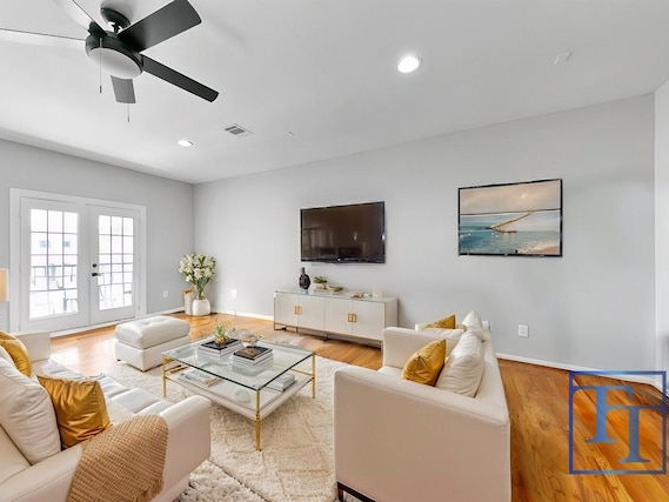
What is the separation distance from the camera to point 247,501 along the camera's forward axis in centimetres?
142

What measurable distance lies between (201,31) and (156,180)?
13.8 feet

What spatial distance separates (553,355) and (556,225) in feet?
4.44

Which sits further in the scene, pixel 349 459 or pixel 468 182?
pixel 468 182

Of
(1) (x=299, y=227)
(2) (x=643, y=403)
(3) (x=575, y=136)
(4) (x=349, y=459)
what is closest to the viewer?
(4) (x=349, y=459)

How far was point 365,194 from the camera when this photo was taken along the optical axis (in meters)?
4.12

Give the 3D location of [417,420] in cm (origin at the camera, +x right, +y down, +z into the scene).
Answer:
(36, 74, 128)

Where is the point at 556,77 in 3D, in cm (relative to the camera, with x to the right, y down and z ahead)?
(179, -141, 243)

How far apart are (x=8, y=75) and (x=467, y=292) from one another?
473 centimetres

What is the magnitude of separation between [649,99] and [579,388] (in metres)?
2.68

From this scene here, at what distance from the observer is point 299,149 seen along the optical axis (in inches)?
156

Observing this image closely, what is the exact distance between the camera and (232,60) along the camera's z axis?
2077 millimetres

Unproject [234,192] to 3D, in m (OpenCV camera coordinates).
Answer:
(-1.90, -1.11, 5.33)

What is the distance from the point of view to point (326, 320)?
394 cm

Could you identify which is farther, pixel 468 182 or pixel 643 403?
pixel 468 182

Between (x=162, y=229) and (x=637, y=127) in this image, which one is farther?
(x=162, y=229)

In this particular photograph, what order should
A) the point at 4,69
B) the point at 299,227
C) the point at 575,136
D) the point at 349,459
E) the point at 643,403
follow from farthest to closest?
the point at 299,227, the point at 575,136, the point at 643,403, the point at 4,69, the point at 349,459

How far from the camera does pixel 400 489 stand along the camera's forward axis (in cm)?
132

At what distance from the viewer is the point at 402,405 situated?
1.31 meters

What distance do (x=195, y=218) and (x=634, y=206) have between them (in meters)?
6.48

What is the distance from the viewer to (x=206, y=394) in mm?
2072

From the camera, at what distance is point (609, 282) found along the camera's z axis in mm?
2904

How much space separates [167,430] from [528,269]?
3.47 meters
